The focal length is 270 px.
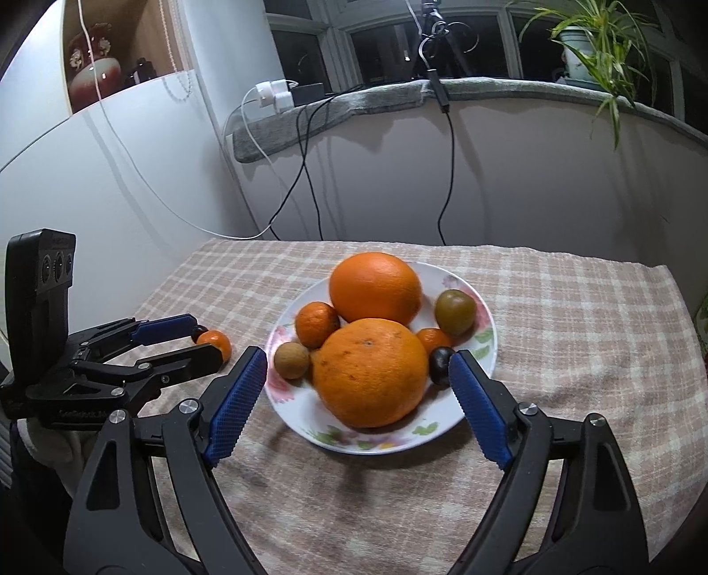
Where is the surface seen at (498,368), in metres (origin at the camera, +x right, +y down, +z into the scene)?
(0.110, 0.068, 0.183)

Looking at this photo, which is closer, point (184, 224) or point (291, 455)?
point (291, 455)

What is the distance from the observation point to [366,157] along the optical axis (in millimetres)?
437

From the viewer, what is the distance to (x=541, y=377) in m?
0.164

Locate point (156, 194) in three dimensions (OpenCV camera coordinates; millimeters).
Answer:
(-389, -167, 407)

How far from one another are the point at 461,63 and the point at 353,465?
542mm

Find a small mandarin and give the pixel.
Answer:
(217, 343)

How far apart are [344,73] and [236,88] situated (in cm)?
63.1

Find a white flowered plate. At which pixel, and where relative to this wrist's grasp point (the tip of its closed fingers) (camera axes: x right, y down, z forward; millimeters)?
[480, 350], offset (85, 12, 42)

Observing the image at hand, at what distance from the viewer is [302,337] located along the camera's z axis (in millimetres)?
210

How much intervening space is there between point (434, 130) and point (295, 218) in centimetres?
36.1

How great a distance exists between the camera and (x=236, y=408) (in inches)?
3.15

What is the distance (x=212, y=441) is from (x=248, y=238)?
64.8cm

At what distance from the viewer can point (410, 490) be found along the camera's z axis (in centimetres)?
13.0

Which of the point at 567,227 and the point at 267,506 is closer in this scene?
the point at 267,506

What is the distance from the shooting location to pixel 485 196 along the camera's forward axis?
0.396 m

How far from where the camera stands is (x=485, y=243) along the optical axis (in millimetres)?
450

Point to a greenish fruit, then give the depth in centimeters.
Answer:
(455, 312), 18.1 centimeters

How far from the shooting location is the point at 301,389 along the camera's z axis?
192 millimetres
